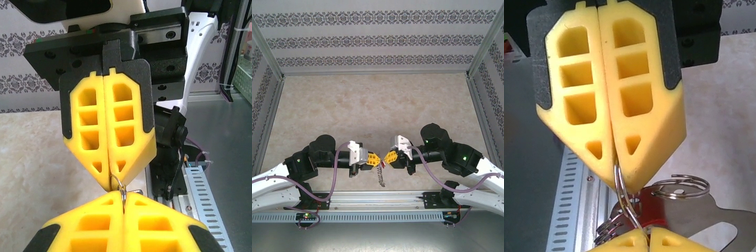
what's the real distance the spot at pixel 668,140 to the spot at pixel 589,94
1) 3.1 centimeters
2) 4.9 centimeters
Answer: 1)
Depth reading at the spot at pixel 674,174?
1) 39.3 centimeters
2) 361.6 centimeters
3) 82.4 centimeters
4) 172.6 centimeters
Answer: 1)
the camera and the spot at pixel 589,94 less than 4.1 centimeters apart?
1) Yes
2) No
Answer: 2)
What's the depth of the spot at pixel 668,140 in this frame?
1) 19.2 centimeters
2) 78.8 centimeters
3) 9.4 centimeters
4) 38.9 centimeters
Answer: 3)
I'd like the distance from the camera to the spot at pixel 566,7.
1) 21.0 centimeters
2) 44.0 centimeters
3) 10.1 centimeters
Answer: 3)
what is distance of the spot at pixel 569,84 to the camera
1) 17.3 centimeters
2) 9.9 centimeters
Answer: 2)
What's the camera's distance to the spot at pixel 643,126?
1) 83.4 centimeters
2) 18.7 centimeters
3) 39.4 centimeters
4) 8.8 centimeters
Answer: 4)
